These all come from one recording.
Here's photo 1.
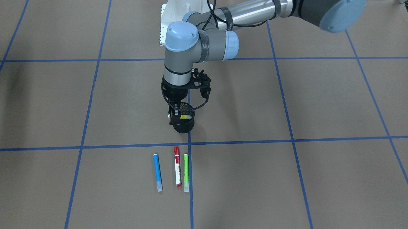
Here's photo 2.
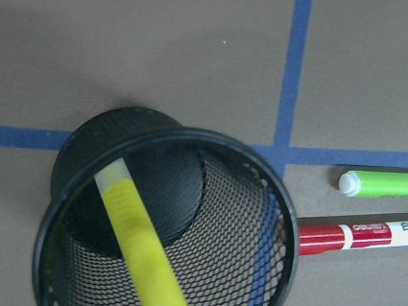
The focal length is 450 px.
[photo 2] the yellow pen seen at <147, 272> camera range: 14.5 centimeters
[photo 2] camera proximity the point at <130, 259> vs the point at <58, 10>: the point at <130, 259>
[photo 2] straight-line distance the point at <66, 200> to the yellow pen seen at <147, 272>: 3.5 centimeters
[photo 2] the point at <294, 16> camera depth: 24.2 centimeters
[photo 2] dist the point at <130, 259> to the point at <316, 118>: 15.0 centimeters
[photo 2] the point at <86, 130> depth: 21.2 centimeters
